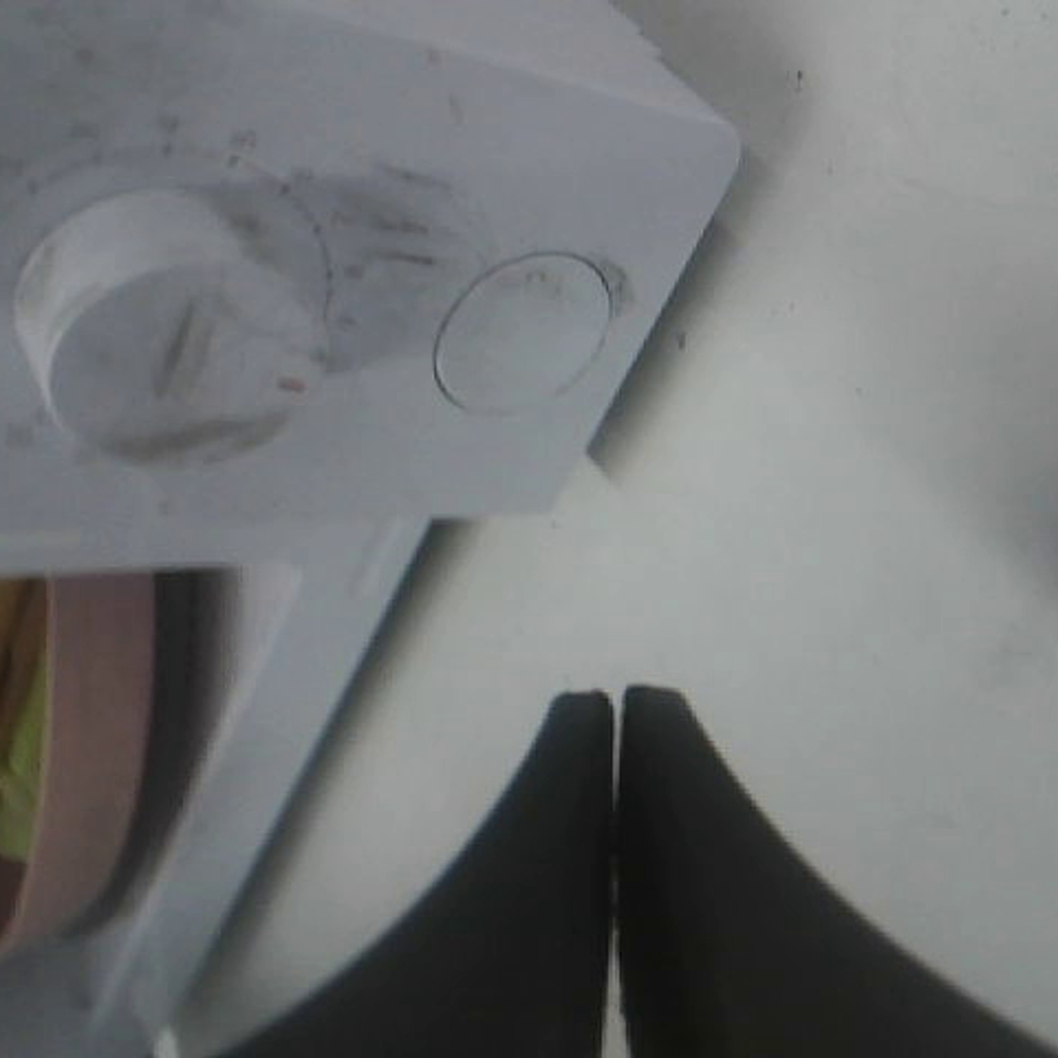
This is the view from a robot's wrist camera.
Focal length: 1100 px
Quick check: the round button wider than 0.02 metres?
Options: Yes | No
Answer: Yes
